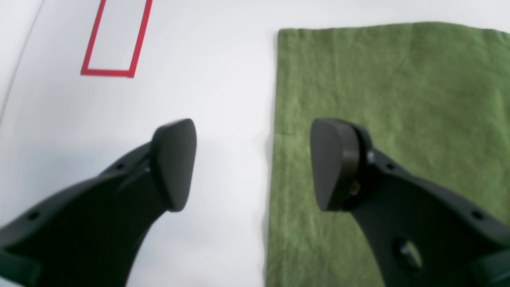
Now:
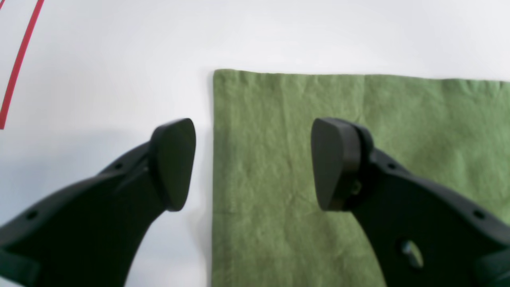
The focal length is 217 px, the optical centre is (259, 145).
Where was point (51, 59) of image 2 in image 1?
[166, 32]
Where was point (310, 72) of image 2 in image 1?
[360, 24]
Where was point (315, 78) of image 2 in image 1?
[364, 29]
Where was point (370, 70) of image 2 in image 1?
[418, 19]
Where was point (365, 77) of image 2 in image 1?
[413, 25]
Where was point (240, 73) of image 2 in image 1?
[299, 30]
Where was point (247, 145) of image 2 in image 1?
[302, 85]
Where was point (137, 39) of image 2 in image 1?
[222, 12]
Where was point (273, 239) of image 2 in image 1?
hidden
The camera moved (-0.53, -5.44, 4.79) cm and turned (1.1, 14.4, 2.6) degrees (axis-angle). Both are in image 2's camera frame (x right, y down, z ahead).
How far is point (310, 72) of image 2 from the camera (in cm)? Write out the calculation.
Same point in image 1: (360, 24)
Lens distortion: small
With the camera's turn undone = (360, 24) rotated by (-1.1, -14.4, -2.6) degrees = (294, 35)
Parallax in y = 35 - 72 = -37 px
Pixels from centre = 35 - 145 = -110 px
Depth = (focal length * move down - pixels from centre * move ahead) / parallax = (217 * (-5.44) - (-110) * 4.79) / (-37) = (-1180.48 - (-526.9)) / (-37) = -653.58 / (-37) = 17.7 cm
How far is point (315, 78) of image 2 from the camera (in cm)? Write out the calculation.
Same point in image 1: (364, 29)
Lens distortion: small
With the camera's turn undone = (364, 29) rotated by (-1.1, -14.4, -2.6) degrees = (298, 40)
Parallax in y = 40 - 78 = -38 px
Pixels from centre = 40 - 145 = -105 px
Depth = (focal length * move down - pixels from centre * move ahead) / parallax = (217 * (-5.44) - (-105) * 4.79) / (-38) = (-1180.48 - (-502.95)) / (-38) = -677.53 / (-38) = 17.8 cm
